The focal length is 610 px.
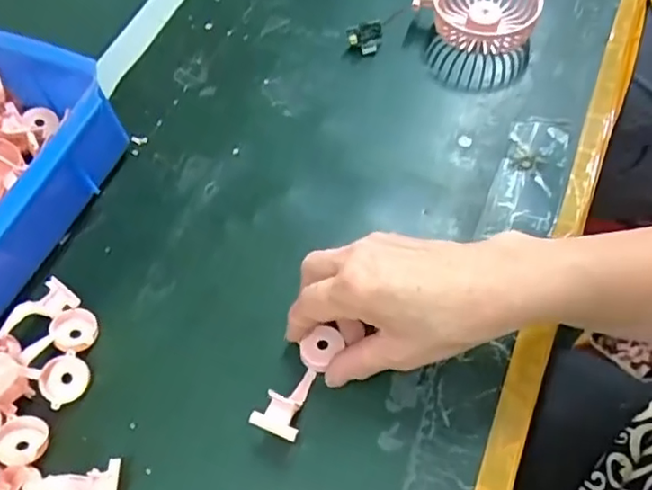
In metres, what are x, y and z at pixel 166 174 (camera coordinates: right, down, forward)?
(-0.125, -0.055, 0.481)

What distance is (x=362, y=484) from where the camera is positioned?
35.7 centimetres

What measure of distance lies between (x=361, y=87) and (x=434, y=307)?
247 mm

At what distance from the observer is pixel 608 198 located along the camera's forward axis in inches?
35.38

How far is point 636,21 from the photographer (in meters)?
0.515

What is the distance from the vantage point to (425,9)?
1.684ft

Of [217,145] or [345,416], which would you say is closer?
[345,416]

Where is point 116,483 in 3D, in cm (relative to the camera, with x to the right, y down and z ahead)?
(-12.0, 13.6, 35.5)

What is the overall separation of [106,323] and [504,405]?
0.266 metres

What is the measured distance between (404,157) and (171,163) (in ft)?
0.606

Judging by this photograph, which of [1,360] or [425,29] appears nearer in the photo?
[1,360]

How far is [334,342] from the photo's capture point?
386mm

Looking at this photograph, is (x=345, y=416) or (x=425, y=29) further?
(x=425, y=29)

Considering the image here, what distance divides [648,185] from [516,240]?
0.671 metres

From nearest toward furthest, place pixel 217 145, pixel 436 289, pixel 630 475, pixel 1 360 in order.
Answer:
pixel 436 289 → pixel 1 360 → pixel 630 475 → pixel 217 145

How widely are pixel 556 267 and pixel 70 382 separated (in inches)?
11.99

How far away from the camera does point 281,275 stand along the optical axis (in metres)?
0.438

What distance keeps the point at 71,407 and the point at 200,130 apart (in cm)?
23.2

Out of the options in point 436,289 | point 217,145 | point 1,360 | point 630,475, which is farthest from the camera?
point 217,145

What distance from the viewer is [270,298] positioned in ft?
1.407

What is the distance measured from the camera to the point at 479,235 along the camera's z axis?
0.429m

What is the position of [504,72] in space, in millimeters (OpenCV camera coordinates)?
(152, -147, 511)

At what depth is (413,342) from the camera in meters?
0.333
